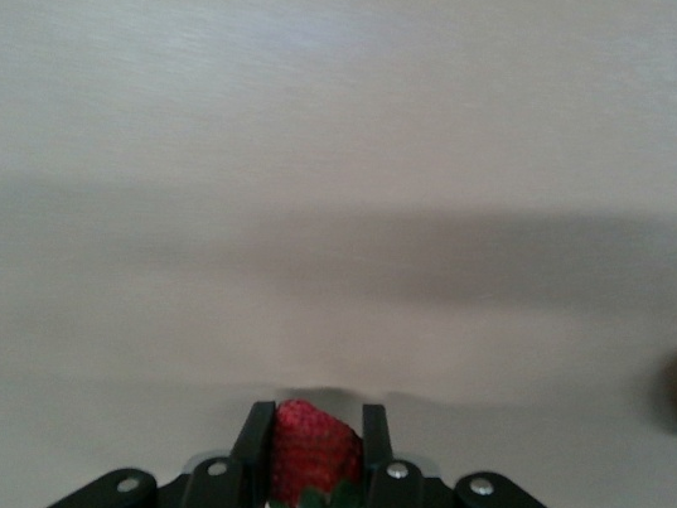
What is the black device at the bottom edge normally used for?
It is a gripper, used for grasping and holding objects.

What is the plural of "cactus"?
Cacti or cactuses

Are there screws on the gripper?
Yes, there are.

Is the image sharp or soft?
The image is rather soft and grainy, with muted lighting.

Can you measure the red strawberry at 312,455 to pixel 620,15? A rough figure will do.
Around 15 cm.

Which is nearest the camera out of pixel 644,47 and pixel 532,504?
Pixel 532,504 is closest.

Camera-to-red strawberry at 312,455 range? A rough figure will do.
It's 13 cm away.

